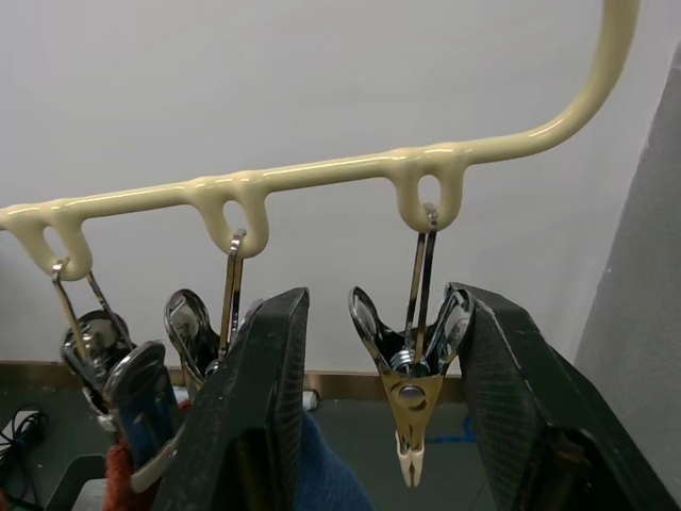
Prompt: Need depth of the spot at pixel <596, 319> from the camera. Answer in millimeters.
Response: 860 millimeters.

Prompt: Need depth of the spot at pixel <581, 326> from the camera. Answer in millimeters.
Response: 895 millimeters.

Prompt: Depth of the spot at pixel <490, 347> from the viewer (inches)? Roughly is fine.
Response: 3 inches.

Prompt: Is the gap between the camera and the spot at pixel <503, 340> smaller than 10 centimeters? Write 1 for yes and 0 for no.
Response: 1

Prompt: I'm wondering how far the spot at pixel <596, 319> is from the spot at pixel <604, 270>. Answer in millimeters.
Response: 111 millimeters.

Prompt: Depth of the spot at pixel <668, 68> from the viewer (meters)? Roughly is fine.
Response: 0.65 meters.

